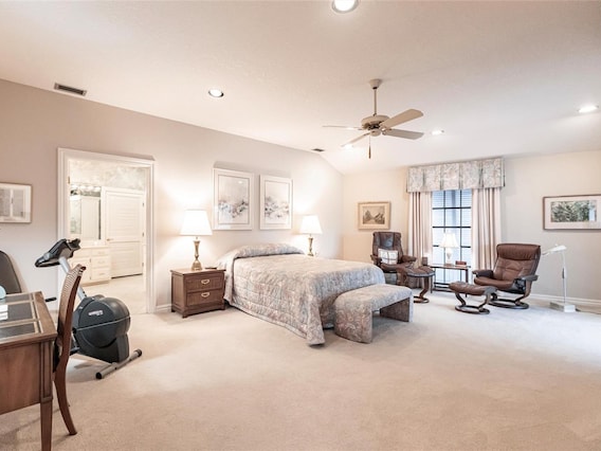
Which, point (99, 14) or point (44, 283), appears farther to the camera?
point (44, 283)

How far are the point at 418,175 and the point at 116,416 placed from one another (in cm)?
625

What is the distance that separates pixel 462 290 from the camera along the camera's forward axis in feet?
15.7

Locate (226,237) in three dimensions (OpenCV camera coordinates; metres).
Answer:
(-1.25, 0.20, 5.25)

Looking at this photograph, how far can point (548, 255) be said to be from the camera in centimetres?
548

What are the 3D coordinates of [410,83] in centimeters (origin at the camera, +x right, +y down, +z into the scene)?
(116, -151, 339)

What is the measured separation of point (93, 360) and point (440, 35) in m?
4.13

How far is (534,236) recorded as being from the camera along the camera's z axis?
5.59 meters

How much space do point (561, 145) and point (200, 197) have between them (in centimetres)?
578

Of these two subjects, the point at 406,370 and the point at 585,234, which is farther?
the point at 585,234

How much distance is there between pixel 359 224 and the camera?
7439 millimetres

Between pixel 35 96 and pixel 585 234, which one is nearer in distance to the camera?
pixel 35 96

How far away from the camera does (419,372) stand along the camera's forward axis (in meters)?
2.77

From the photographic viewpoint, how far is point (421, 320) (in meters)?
4.30

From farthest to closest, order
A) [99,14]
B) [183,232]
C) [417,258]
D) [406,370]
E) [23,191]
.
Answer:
1. [417,258]
2. [183,232]
3. [23,191]
4. [406,370]
5. [99,14]

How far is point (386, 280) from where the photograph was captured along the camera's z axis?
6480mm

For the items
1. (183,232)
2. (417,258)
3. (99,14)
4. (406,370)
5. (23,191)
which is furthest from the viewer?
(417,258)

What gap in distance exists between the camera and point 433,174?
6.40m

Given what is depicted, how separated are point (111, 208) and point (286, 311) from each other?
18.4 feet

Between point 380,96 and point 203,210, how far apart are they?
3.01m

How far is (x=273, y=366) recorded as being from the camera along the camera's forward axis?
2.80 meters

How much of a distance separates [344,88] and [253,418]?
3.27 m

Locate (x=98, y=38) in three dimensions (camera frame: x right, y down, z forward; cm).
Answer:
(-167, -154, 251)
